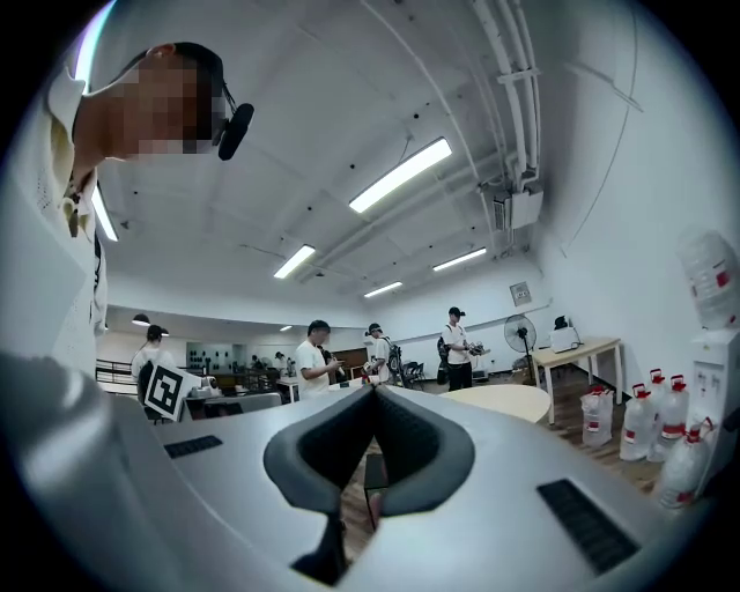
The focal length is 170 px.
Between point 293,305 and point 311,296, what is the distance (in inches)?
32.24

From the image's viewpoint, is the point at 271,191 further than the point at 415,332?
No

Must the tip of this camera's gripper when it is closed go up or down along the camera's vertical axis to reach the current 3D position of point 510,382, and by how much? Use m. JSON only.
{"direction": "down", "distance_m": 2.080}

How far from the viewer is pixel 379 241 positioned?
428.5cm

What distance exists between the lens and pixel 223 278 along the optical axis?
143.21 inches

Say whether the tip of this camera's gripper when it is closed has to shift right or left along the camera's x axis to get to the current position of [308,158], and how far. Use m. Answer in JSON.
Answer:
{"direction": "left", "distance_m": 0.986}

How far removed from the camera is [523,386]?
1134 mm

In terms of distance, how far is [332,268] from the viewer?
5313mm

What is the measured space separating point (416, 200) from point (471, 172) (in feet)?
3.698

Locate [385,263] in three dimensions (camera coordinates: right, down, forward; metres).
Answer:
(0.463, -1.174, 5.309)

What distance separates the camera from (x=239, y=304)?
383.6cm

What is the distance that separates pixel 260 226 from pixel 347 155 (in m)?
2.399

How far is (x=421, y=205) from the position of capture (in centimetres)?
309.4

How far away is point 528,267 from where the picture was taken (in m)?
4.220

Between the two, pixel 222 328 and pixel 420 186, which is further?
pixel 222 328

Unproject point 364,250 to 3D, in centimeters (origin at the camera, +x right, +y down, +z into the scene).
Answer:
(-16.2, -136.6, 458.1)

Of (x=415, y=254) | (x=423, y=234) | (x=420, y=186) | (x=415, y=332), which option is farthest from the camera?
(x=415, y=332)

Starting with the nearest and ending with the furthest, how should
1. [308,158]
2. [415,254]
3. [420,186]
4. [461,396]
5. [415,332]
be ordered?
[461,396] → [308,158] → [420,186] → [415,254] → [415,332]

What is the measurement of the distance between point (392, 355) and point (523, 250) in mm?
5341

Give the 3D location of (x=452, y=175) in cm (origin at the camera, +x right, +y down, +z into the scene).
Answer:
(141.1, -216.6, 243.9)

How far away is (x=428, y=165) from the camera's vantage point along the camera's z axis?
1.611 m

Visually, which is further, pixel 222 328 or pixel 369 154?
pixel 222 328

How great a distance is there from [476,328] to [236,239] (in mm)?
7262

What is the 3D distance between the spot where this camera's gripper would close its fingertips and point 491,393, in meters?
1.750

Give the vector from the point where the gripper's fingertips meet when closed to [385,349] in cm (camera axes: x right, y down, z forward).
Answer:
(25.9, 78.1, 276.6)

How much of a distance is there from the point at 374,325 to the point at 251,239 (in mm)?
3539

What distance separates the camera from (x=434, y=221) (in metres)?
3.700
